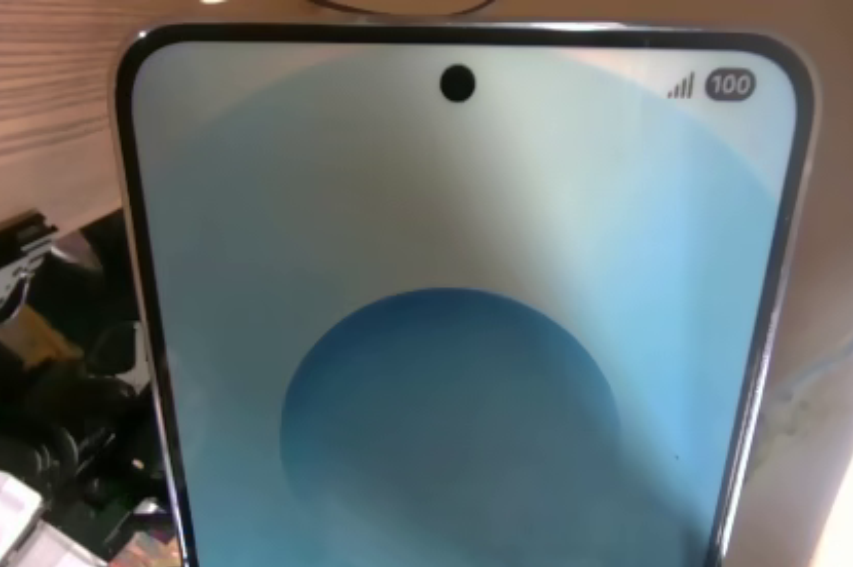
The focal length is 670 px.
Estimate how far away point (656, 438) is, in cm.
7.8
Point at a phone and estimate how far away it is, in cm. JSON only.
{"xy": [461, 212], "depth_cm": 6.9}
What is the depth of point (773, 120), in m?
0.065
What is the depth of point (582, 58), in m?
0.064
